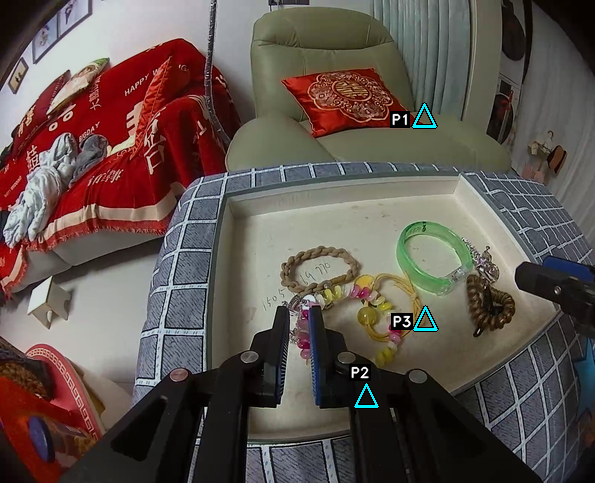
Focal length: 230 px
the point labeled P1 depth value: 75.1 cm.
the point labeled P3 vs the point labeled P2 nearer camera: The point labeled P2.
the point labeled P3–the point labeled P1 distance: 98.5 cm.
